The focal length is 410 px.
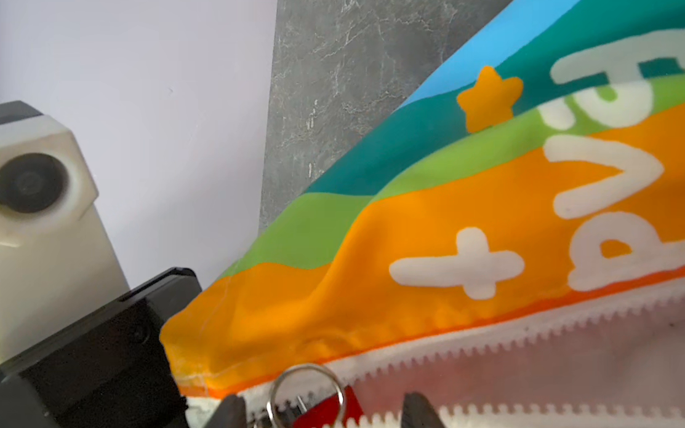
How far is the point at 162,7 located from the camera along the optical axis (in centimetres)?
53.4

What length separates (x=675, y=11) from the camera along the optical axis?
110 mm

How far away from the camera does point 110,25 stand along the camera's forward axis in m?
0.512

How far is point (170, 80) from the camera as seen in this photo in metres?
0.562

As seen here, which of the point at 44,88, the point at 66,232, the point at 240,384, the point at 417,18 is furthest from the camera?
the point at 44,88

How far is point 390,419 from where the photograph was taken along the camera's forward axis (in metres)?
0.111

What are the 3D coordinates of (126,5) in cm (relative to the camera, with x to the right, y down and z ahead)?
(-28.6, -25.8, 51.4)

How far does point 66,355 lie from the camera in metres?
0.138

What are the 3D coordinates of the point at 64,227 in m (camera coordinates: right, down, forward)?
(-0.100, 0.004, 0.144)

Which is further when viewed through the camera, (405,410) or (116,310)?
(116,310)

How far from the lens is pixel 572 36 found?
12.4cm

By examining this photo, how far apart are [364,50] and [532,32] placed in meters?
0.233

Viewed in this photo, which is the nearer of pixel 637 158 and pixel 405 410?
pixel 405 410

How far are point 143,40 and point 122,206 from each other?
0.720 feet

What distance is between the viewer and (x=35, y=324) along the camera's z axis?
15.1 centimetres

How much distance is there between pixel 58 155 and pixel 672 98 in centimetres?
17.8

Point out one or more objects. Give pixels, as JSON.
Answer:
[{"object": "shiny metal ring", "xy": [301, 367]}]

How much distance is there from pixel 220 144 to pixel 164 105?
9.5 cm
